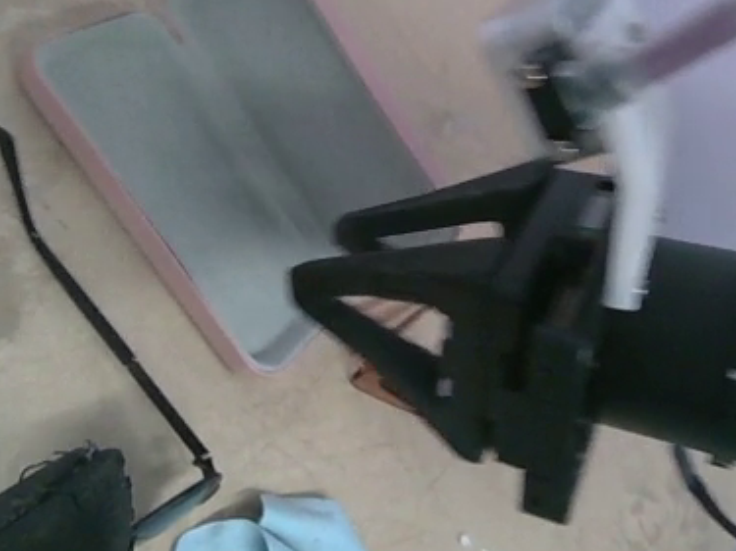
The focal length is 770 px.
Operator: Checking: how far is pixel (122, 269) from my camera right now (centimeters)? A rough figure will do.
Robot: 31 centimeters.
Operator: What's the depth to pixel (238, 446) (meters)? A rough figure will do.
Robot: 0.33 meters.
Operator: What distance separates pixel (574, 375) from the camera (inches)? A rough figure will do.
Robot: 7 inches.
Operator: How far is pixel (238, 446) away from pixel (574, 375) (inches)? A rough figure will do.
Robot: 7 inches.
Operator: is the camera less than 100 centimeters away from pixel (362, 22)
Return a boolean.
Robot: True
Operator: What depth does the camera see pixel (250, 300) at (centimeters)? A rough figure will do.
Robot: 35 centimeters.
